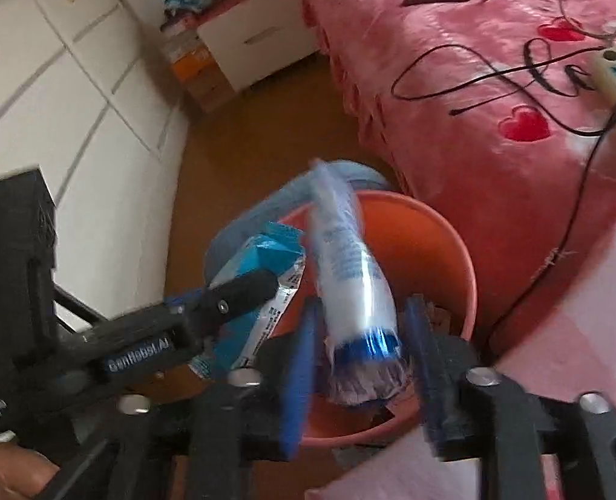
Which of these is closer to the viewer: the point at (226, 70) or the white packet located at (354, 285)?
the white packet located at (354, 285)

Give the depth of the point at (416, 226) relative to the camera. Report lengths in cm.
about 30 centimeters

Relative to the camera, is the point at (207, 298) nearer than the point at (81, 38)? Yes or no?
yes

Is the point at (156, 0) nearer the camera than the point at (489, 195), or is it the reverse?
the point at (489, 195)

Depth to the point at (238, 58), please. Report lengths in cm.
about 158 centimeters

Roughly how far is the point at (238, 58) from the point at (489, 195) in the actual scene? Report lengths in cm.
about 161 centimeters

For the log: distance between the white packet located at (354, 285) and the point at (416, 226)? Report lengths in cm.
about 19 centimeters

Calculate the distance from the point at (207, 298) to the point at (226, 70). Report lengths in cm.
about 172 centimeters

